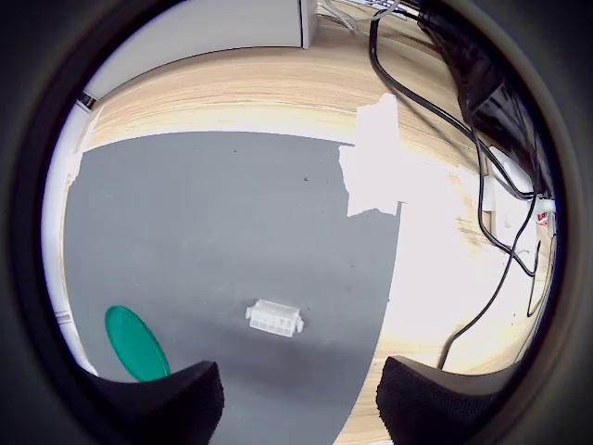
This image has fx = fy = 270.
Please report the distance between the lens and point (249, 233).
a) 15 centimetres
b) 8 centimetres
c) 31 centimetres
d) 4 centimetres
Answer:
a
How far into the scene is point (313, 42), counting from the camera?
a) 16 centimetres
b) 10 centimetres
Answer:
a
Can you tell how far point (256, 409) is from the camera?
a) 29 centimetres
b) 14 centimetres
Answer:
b
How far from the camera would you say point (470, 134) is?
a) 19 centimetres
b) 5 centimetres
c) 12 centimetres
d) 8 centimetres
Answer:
c
